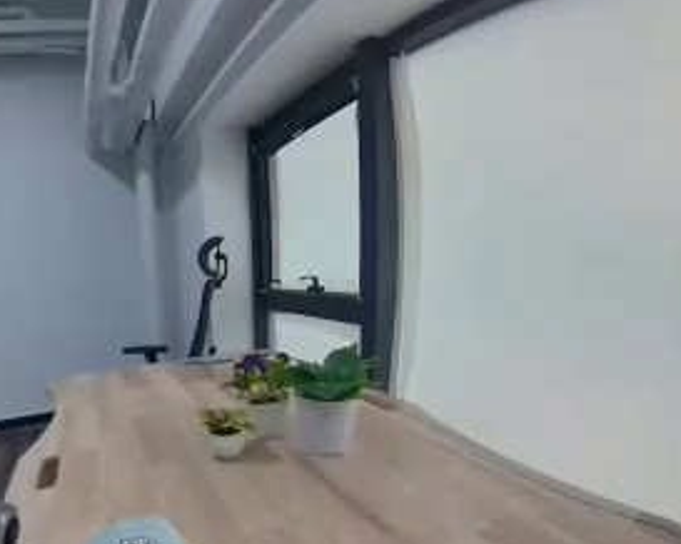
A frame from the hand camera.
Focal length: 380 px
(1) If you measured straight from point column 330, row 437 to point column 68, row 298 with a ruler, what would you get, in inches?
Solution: approximately 101.7in
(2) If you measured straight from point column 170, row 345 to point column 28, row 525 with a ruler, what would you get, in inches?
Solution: approximately 88.2in
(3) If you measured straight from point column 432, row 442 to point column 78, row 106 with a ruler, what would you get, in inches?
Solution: approximately 122.3in
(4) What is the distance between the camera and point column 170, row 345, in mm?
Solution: approximately 2373mm
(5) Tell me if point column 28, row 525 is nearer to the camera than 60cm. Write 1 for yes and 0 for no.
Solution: 1
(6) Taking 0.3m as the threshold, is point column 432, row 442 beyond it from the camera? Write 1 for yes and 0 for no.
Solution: 1
